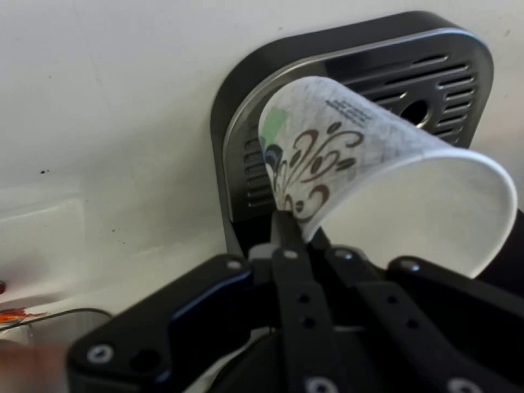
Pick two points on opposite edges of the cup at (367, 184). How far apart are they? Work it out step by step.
Real size ≈ 12.6 cm
Endpoints: (259, 130), (499, 250)
Size in pixels = √((499 - 259)² + (250 - 130)²) = 268 px
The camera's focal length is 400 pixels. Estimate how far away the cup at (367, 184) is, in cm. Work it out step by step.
Distance from the camera = focal length · real size / size in pixels = 400 · 12.6 / 268 = 18.8 cm
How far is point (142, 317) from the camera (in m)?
0.10
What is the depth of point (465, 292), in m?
0.11
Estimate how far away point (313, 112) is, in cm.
18.5
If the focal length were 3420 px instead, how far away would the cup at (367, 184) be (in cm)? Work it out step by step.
Distance from the camera = focal length · real size / size in pixels = 3420 · 12.6 / 268 = 160.8 cm
